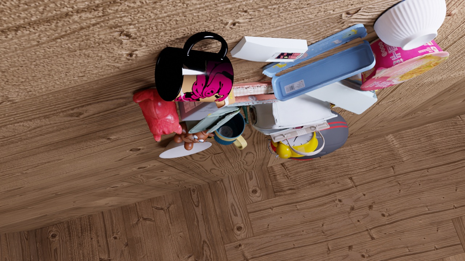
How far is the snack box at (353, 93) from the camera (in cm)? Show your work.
Edges: (326, 97), (377, 97)
Actual size: about 13.7 cm
Apparent size = 377 - 326 = 51 px
Focal length: about 330 px
Distance from the camera = focal length * actual size / apparent size = 330 * 13.7 / 51 = 88.6 cm
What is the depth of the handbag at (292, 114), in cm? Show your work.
Edges: (250, 121), (330, 105)
Actual size: about 21.3 cm
Apparent size = sqrt((330 - 250)^2 + (121 - 105)^2) = 82 px
Distance from the camera = focal length * actual size / apparent size = 330 * 21.3 / 82 = 85.7 cm
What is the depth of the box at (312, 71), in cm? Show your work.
Edges: (272, 87), (369, 44)
Actual size: about 20.9 cm
Apparent size = sqrt((369 - 272)^2 + (87 - 44)^2) = 106 px
Distance from the camera = focal length * actual size / apparent size = 330 * 20.9 / 106 = 65.1 cm
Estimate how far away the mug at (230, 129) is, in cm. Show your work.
Edges: (239, 112), (239, 149)
Actual size: about 10.1 cm
Apparent size = 149 - 112 = 37 px
Distance from the camera = focal length * actual size / apparent size = 330 * 10.1 / 37 = 90.1 cm
